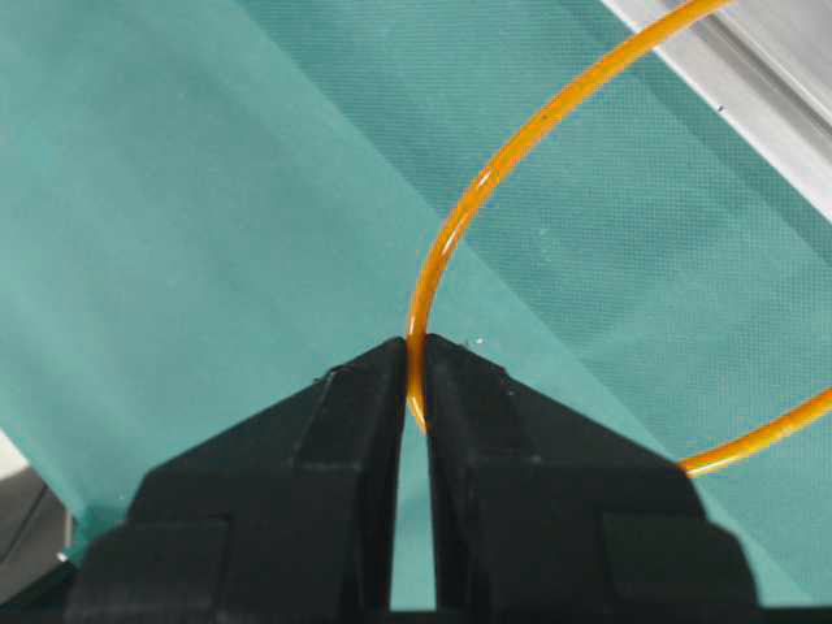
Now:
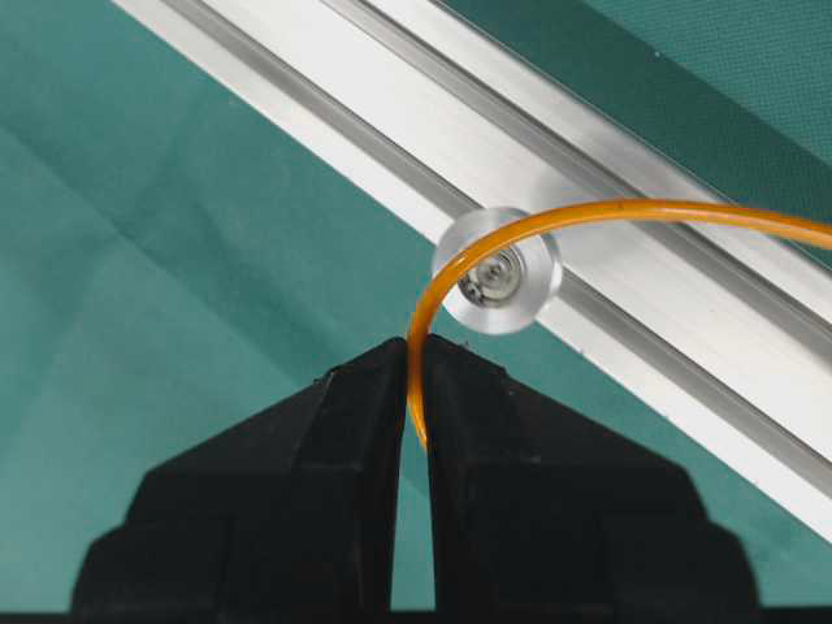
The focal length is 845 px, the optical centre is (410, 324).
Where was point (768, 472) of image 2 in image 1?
[739, 99]
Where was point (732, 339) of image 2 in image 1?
out of view
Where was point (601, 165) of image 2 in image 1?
out of view
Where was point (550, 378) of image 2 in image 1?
[525, 22]
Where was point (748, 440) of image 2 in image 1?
[724, 63]
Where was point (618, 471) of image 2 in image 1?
on the gripper
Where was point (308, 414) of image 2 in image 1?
on the gripper
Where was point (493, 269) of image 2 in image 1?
out of view
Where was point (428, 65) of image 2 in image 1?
out of view
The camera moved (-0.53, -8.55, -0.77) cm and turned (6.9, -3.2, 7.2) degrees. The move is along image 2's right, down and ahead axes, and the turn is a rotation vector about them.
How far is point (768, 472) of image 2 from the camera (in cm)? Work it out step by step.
Same point in image 1: (739, 99)
Lens distortion: small
Without the rotation = (739, 99) rotated by (-6.9, 3.2, -7.2) degrees = (760, 159)
Disparity in y = 159 - 472 = -313 px
Pixels from centre = 159 - 324 = -165 px
Depth = (focal length × move down - pixels from centre × move ahead) / disparity = (845 × (-8.55) - (-165) × (-0.77)) / (-313) = (-7224.75 - 127.05) / (-313) = -7351.8 / (-313) = 23.5 cm
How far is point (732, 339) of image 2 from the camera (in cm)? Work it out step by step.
Same point in image 1: out of view, so can't triangulate
Depth by eye ≈ 23.0 cm
